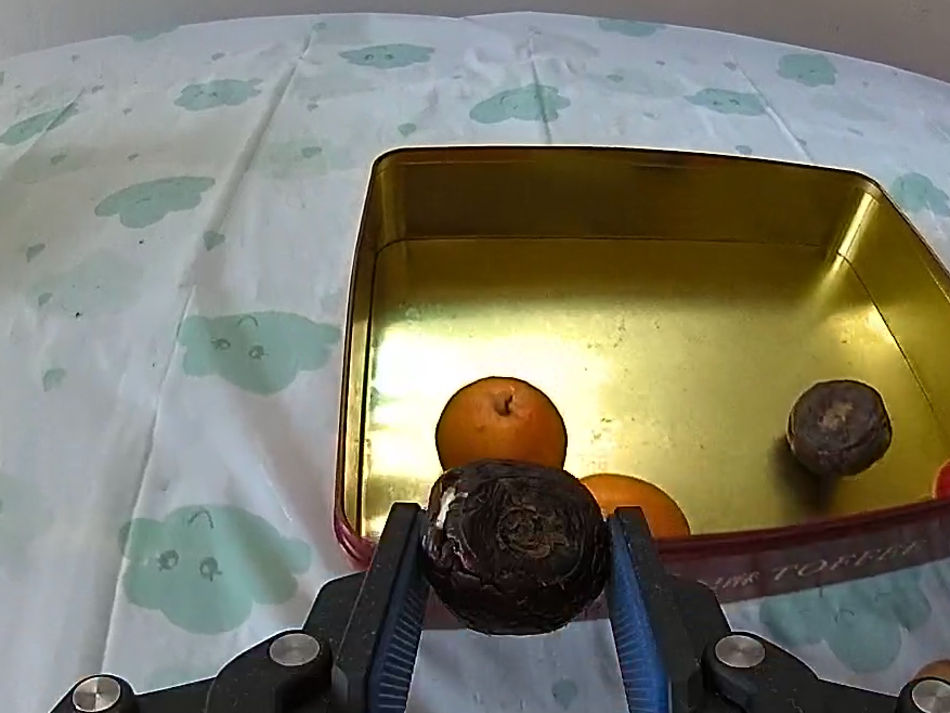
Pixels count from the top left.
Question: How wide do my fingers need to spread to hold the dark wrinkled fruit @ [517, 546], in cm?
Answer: 3.1

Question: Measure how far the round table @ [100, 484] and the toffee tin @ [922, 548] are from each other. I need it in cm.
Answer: 28.7

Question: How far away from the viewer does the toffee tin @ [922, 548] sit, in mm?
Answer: 188

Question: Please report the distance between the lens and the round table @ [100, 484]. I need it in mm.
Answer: 202

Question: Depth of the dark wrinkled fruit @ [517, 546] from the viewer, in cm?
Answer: 10.6

